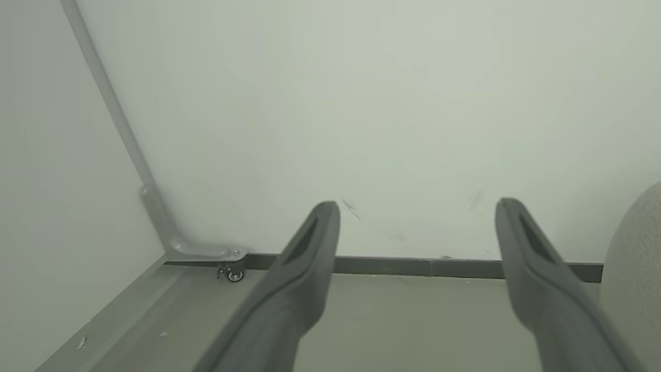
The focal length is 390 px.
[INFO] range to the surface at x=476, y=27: 63.2 centimeters
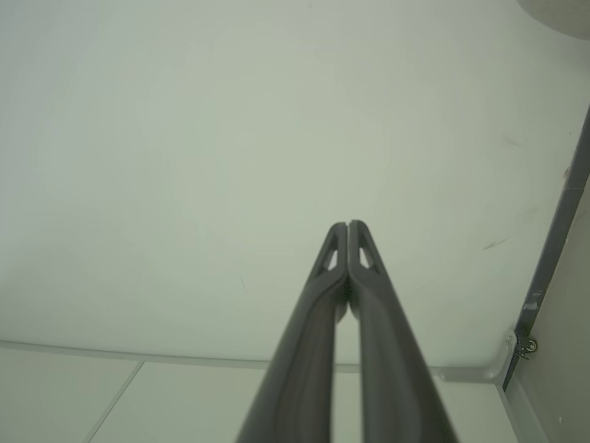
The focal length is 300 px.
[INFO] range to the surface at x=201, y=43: 64.9 centimeters
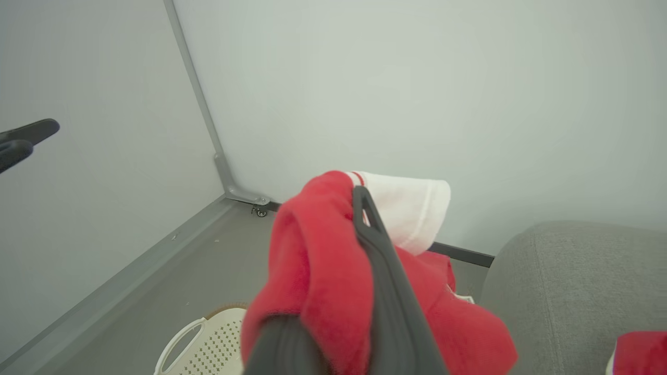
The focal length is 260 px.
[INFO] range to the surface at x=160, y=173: 85.3 centimeters
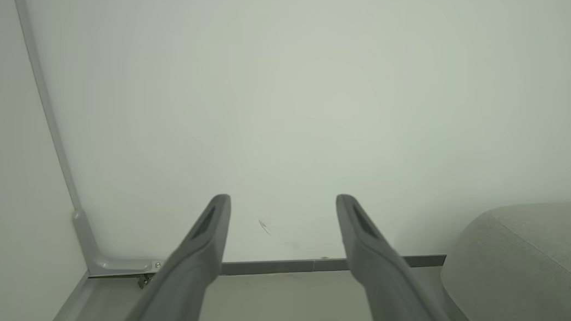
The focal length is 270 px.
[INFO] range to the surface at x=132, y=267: 75.9 centimeters
